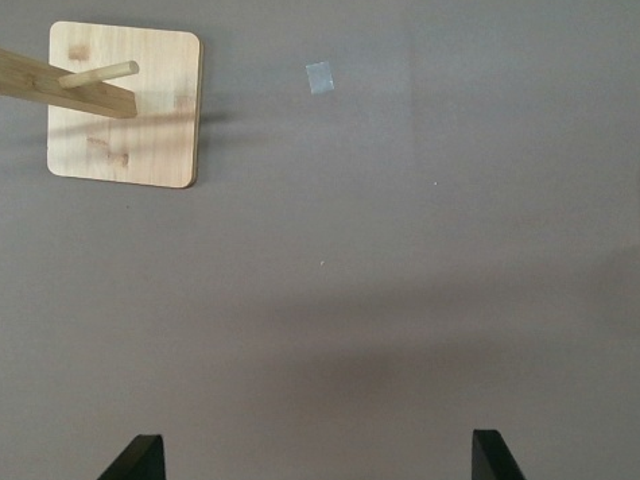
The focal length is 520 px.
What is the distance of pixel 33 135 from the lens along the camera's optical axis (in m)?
0.589

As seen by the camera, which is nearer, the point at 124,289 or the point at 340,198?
the point at 340,198

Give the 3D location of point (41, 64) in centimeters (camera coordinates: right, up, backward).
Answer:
(-21.3, 13.5, -41.4)

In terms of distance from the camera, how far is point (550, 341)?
54.1 cm

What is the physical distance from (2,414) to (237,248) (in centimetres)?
35.2

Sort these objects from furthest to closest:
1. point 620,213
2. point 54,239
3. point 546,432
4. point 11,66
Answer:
point 54,239, point 546,432, point 620,213, point 11,66

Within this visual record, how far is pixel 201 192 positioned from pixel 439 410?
35.2 cm

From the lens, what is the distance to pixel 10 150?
0.594 m

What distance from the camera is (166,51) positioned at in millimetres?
553

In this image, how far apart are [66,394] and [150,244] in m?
0.207

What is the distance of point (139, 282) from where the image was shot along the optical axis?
0.592m

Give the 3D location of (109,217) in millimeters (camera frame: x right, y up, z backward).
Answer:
(-230, 24, -588)

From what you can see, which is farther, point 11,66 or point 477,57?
point 477,57

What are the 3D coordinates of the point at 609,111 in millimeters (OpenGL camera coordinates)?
(292, 130, -507)

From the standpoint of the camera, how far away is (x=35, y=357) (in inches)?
24.40

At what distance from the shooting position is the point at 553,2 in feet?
1.649

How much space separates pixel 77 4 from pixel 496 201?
0.485 m

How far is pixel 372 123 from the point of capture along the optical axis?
1.769ft

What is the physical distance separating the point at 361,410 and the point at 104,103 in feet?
1.347

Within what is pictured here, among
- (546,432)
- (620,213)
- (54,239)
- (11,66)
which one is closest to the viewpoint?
(11,66)

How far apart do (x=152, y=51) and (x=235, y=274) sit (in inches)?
9.74

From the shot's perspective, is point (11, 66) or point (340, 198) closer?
point (11, 66)

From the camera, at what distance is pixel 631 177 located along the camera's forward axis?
0.512 meters
